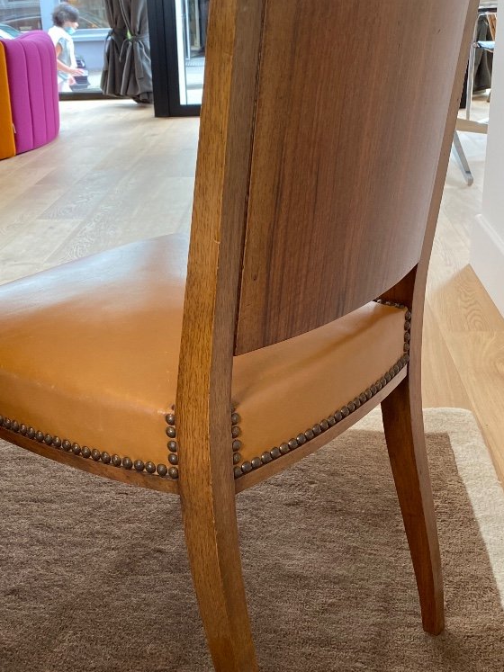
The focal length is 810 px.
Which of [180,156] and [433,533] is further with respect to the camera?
[180,156]

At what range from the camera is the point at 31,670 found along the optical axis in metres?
1.03

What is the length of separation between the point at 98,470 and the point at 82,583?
0.47 m

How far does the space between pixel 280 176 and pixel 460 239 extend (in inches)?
90.7

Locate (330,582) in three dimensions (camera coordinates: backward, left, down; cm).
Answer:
(-119, -11, 36)

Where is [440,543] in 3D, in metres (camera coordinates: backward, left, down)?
(-1.28, -0.30, 0.33)

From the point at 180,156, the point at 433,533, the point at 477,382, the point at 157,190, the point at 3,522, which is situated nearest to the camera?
the point at 433,533

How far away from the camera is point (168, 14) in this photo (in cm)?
527

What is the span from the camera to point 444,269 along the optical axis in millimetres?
2553

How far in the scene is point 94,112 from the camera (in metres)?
5.80

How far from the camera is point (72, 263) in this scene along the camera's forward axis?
1.07 meters

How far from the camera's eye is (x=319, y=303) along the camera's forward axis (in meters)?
0.74

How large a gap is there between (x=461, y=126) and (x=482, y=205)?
148cm

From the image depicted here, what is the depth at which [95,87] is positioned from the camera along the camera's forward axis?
6.52 m

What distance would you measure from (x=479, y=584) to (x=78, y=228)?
2.28 meters

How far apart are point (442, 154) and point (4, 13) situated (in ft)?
22.6

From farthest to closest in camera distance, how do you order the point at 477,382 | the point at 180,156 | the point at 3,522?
the point at 180,156
the point at 477,382
the point at 3,522

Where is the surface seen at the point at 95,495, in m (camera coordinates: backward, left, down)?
(-1.41, 0.27, 0.28)

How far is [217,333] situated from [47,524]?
80 centimetres

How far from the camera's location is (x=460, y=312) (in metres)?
2.21

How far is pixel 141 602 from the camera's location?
1150 mm

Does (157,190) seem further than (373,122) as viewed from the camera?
Yes

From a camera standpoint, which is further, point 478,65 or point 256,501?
point 478,65
